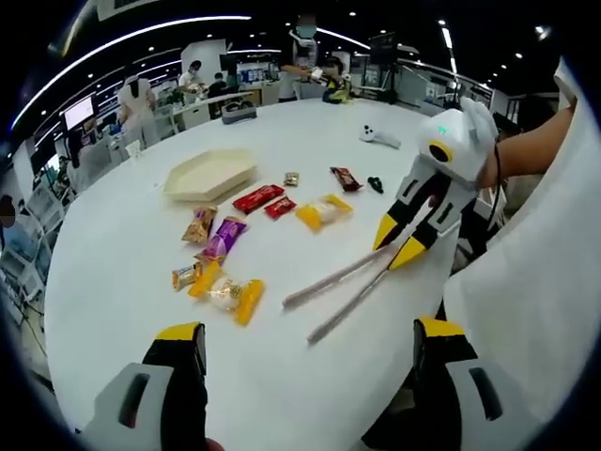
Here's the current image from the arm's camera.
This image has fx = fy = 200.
Between the dark red wrapper at [249, 202] and the tray at [209, 174], the greater distance from the camera belongs to the tray.
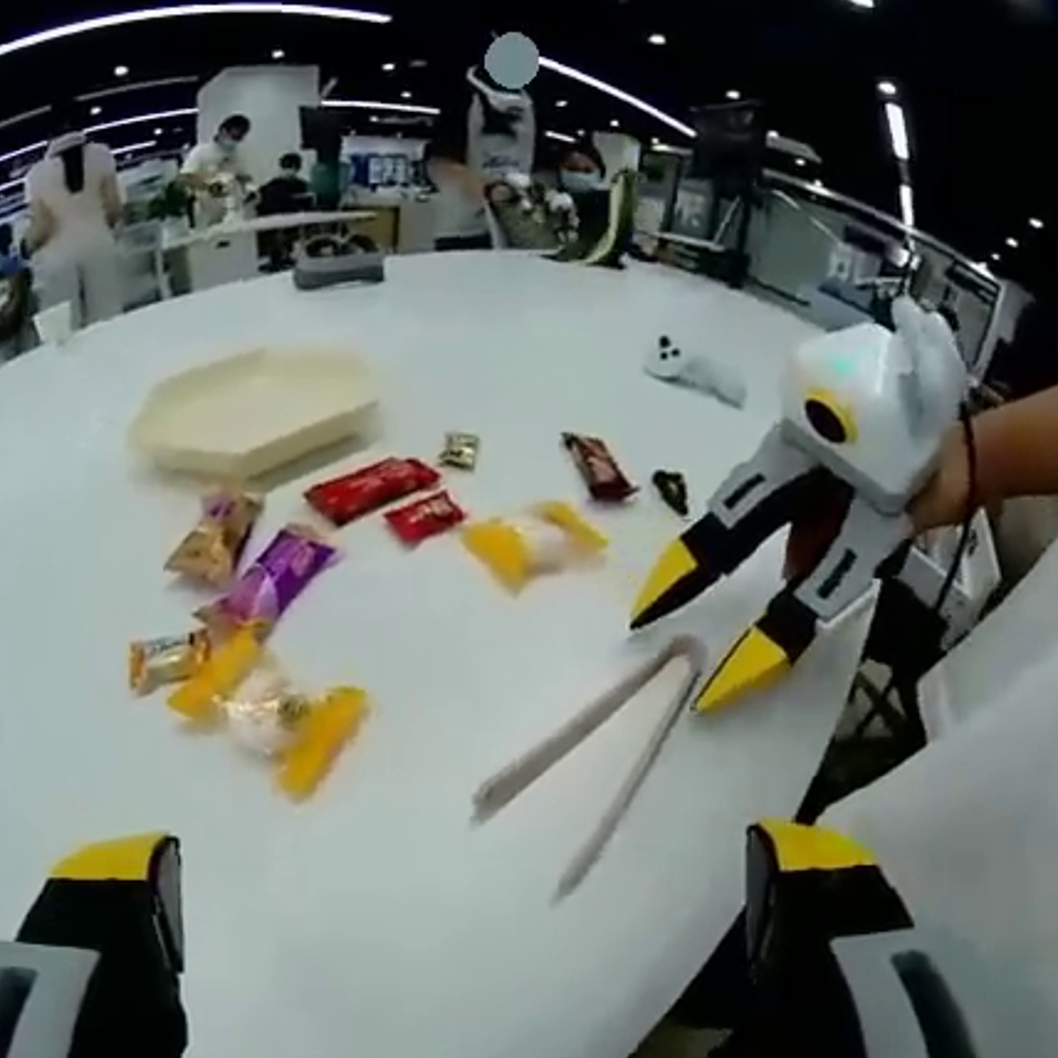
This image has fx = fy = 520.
Between the tray and the yellow packet at [530, 542], the greater distance from the camera belongs to the tray.
